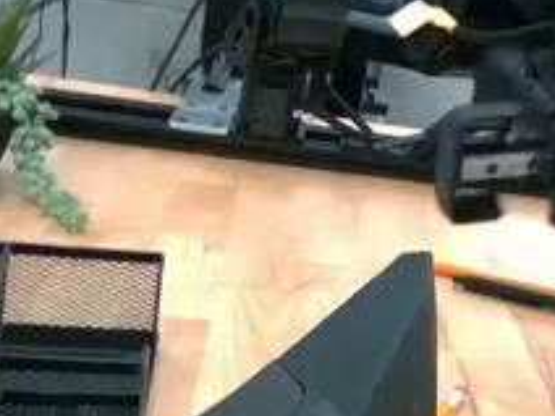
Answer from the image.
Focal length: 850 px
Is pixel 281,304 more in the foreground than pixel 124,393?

no

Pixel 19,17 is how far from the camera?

66.4 centimeters

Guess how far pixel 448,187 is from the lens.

38.6 centimeters

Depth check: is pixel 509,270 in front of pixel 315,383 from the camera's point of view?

no

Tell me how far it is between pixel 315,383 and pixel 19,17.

63.9 centimeters

